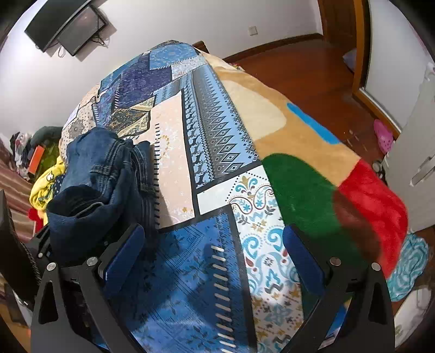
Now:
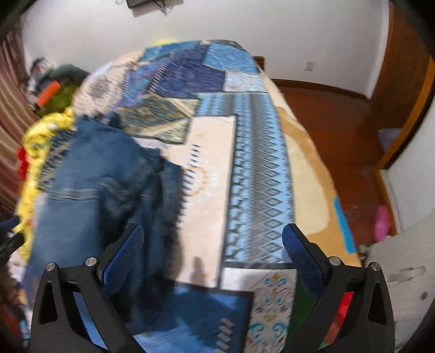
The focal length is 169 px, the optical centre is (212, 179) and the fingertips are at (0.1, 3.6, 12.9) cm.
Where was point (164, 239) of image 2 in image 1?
[147, 196]
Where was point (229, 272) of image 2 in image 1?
[203, 196]
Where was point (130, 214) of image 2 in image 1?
[116, 182]
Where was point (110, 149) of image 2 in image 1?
[91, 148]
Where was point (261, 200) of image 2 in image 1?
[211, 129]
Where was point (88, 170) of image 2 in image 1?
[82, 173]
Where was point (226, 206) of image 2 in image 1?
[186, 148]
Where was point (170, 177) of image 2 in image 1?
[140, 148]
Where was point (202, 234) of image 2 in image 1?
[173, 178]
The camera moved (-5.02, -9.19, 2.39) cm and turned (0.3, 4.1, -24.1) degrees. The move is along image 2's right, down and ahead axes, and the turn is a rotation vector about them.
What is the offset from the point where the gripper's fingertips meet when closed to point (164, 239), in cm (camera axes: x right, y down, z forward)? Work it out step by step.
Same point in image 1: (147, 196)
Lens distortion: too large to triangulate
Estimated depth ~ 17.2 cm
Right of the camera ~ -5.3 cm
Down from the camera ~ 6.6 cm
Offset = (right, down, depth) - fingertips = (-5.3, 6.6, 17.2) - (0.1, 3.6, 12.9) = (-5.4, 3.0, 4.3) cm
Between the fingers? no
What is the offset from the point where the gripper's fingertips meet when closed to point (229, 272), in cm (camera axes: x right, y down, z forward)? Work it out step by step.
Same point in image 1: (203, 196)
Lens distortion: too large to triangulate
Estimated depth ~ 16.4 cm
Right of the camera ~ 1.9 cm
Down from the camera ~ 10.2 cm
Offset = (right, down, depth) - fingertips = (1.9, 10.2, 16.4) - (0.1, 3.6, 12.9) = (1.8, 6.6, 3.5) cm
Between the fingers? no
